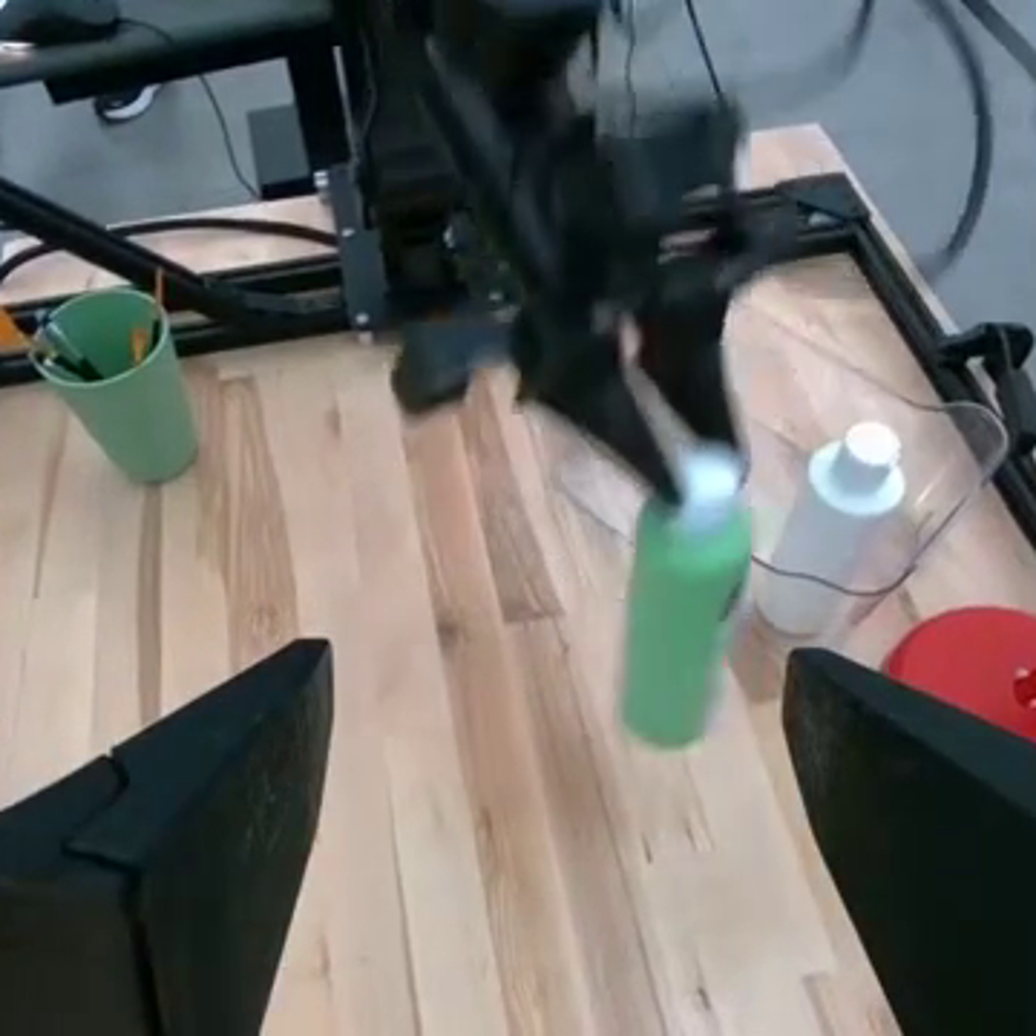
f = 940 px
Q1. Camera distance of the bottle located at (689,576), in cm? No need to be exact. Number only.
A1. 38

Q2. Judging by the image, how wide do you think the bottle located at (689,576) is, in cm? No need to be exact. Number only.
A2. 5

